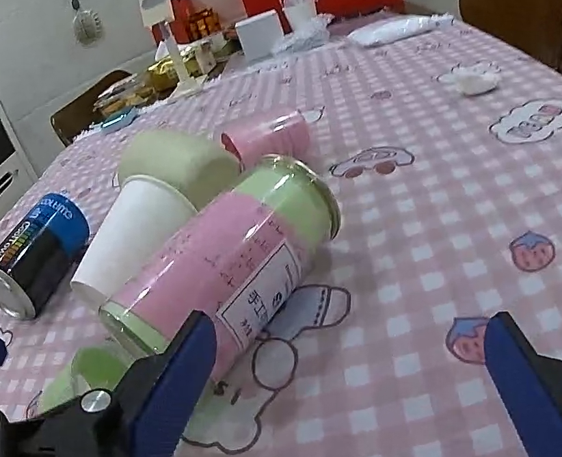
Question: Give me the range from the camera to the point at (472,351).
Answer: That's 0.173 meters.

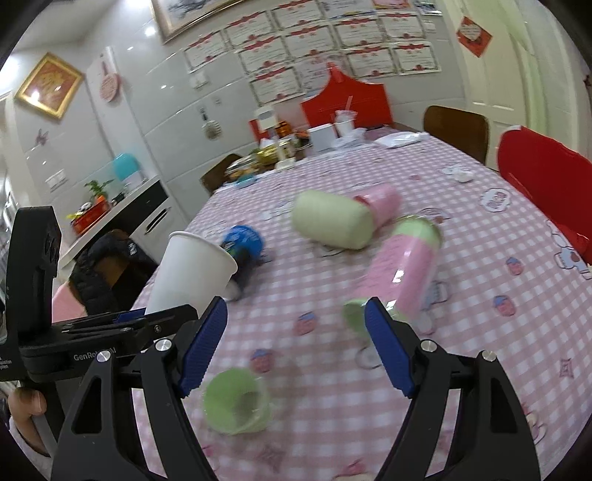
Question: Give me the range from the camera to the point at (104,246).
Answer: That's 0.788 meters.

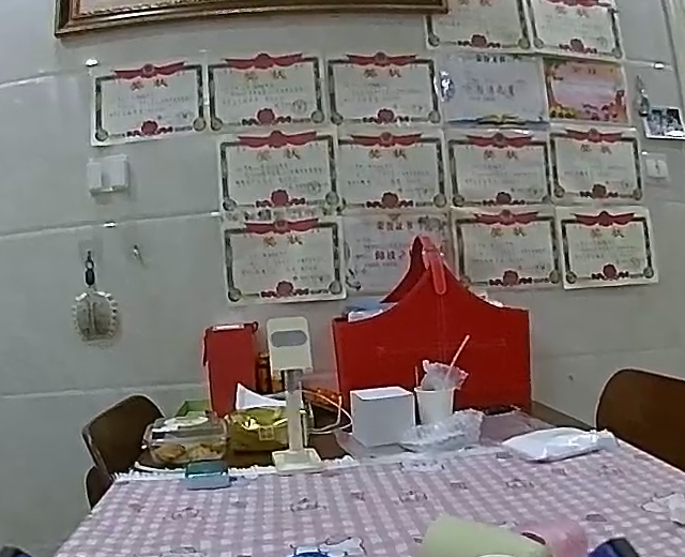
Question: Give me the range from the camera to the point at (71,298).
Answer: That's 1.480 meters.

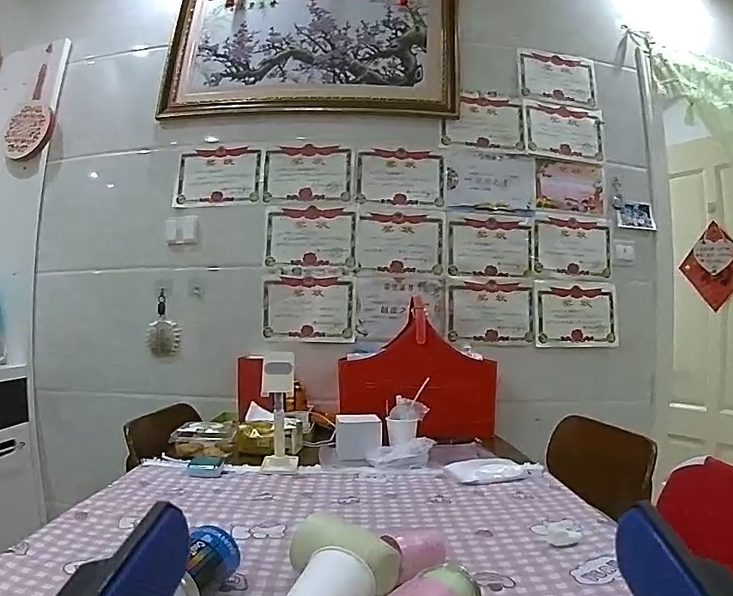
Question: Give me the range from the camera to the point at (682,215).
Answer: That's 2.263 meters.

